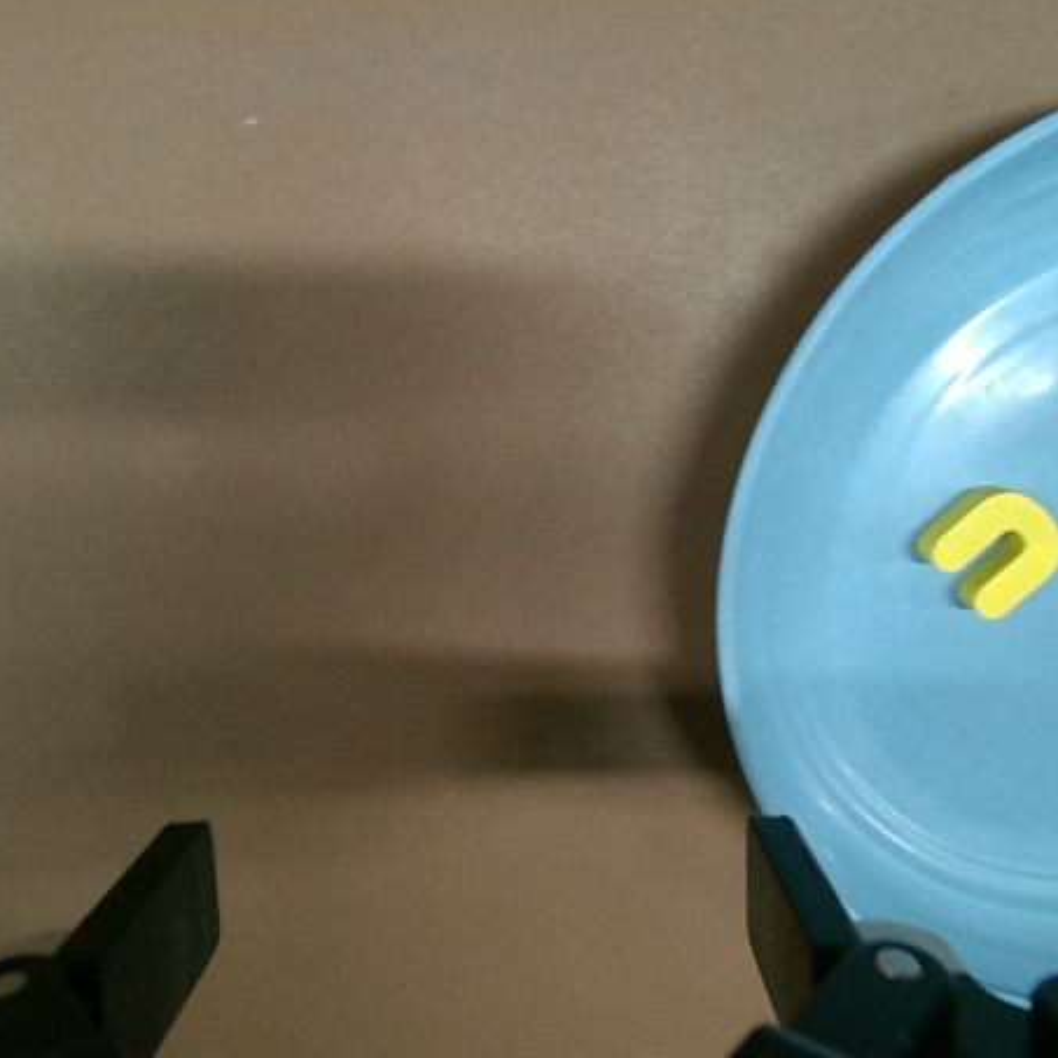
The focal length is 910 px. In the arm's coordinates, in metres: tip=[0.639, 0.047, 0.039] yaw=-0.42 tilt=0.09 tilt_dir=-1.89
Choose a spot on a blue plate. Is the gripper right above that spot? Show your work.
Blue plate: pixel (888, 711)
Spot straight below the gripper: (491, 729)
Gap right in the image ≈ 0.089 m
Gap up in the image ≈ 0.005 m
Image right, in the arm's axes = (cos(yaw), sin(yaw)) = (cos(-0.42), sin(-0.42)) = (0.913, -0.408)
Image up, in the arm's axes = (-sin(yaw), cos(yaw)) = (0.408, 0.913)
Move = gap right × image right + gap up × image up = 0.089 × (0.913, -0.408) + 0.005 × (0.408, 0.913) = (0.083, -0.032) m
Goal = tip + move = (0.639, 0.047) + (0.083, -0.032) = (0.722, 0.015) m
Distance to move = √(0.083² + (-0.032)²) = 0.089 m
Lined up (within 0.02 m)? 0.089 ≥ 0.02, so no
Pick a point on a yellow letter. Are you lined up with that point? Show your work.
Yellow letter: pixel (993, 550)
Spot straight below the gripper: (491, 729)
Gap right in the image ≈ 0.109 m
Gap up in the image ≈ 0.041 m
Image right, in the arm's axes = (cos(yaw), sin(yaw)) = (cos(-0.42), sin(-0.42)) = (0.913, -0.408)
Image up, in the arm's axes = (-sin(yaw), cos(yaw)) = (0.408, 0.913)
Move = gap right × image right + gap up × image up = 0.109 × (0.913, -0.408) + 0.041 × (0.408, 0.913) = (0.116, -0.007) m
Goal = tip + move = (0.639, 0.047) + (0.116, -0.007) = (0.755, 0.040) m
Distance to move = √(0.116² + (-0.007)²) = 0.116 m
Lined up (within 0.02 m)? 0.116 ≥ 0.02, so no
